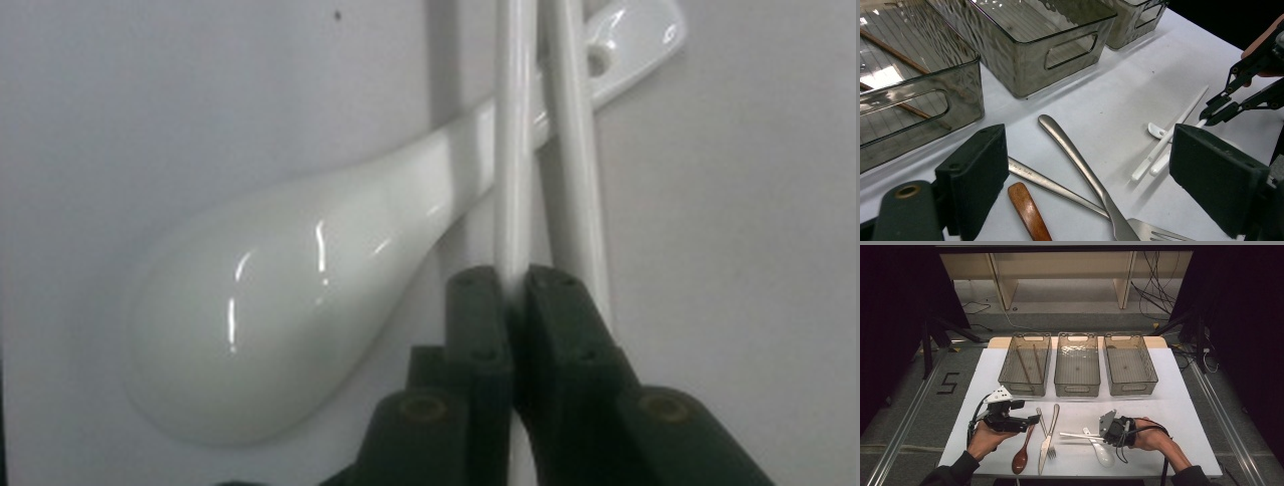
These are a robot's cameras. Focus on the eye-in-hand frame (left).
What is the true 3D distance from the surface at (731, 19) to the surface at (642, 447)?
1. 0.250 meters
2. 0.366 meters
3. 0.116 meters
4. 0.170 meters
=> 3. 0.116 meters
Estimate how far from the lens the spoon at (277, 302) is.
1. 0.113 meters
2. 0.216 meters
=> 1. 0.113 meters
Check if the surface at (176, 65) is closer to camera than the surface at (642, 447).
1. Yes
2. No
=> 2. No
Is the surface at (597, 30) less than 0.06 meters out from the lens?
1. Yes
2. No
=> 2. No
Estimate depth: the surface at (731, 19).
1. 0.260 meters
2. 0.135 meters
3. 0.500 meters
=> 2. 0.135 meters
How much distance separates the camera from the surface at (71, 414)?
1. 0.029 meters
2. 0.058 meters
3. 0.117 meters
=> 3. 0.117 meters
